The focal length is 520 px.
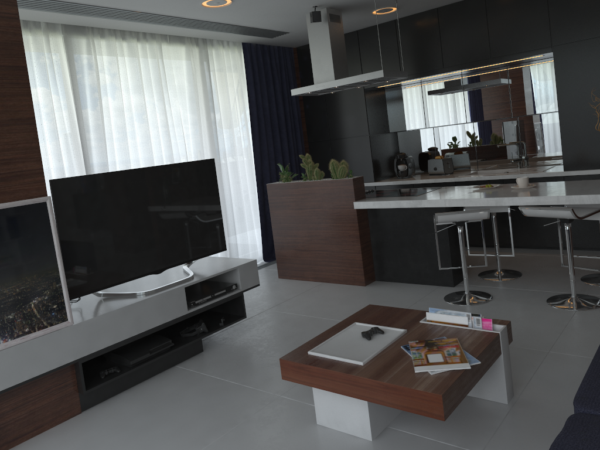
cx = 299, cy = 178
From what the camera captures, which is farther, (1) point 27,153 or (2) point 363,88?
(2) point 363,88

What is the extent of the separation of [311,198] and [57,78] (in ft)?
7.98

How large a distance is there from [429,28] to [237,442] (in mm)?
4499

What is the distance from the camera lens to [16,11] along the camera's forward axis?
2.69 meters

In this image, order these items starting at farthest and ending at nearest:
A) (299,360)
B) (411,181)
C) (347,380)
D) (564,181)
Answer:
(411,181) > (564,181) > (299,360) > (347,380)

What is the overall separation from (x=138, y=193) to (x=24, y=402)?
132 centimetres

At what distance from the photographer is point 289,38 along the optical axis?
6023 mm

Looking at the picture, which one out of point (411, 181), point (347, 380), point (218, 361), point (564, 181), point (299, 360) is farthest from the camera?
point (411, 181)

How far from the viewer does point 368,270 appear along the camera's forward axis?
4.62 m

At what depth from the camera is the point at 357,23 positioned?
5.67 m

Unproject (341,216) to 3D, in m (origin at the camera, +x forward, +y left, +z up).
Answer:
(4.64, -0.37, -0.34)

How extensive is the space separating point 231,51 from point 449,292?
3559 mm

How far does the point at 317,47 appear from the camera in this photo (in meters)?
4.96

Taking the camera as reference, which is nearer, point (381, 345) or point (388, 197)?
point (381, 345)

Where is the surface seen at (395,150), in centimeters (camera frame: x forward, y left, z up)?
(656, -121, 36)

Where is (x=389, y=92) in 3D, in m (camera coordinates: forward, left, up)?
(6.40, -1.11, 1.07)

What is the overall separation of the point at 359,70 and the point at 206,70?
1.78 m

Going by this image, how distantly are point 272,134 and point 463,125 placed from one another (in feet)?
7.42

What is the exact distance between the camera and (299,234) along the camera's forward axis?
16.3 feet

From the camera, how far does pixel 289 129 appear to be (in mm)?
6489

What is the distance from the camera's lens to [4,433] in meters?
2.54

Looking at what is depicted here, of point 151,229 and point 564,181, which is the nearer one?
point 151,229

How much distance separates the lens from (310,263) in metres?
4.94
